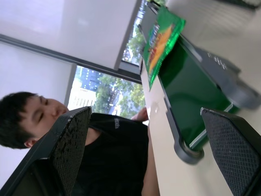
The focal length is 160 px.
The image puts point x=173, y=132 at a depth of 214 mm.
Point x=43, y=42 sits 855 mm from the camera.
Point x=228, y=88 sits 148 mm from the camera.
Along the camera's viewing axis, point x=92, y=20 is 813 mm out.
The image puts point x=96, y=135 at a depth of 747 mm.
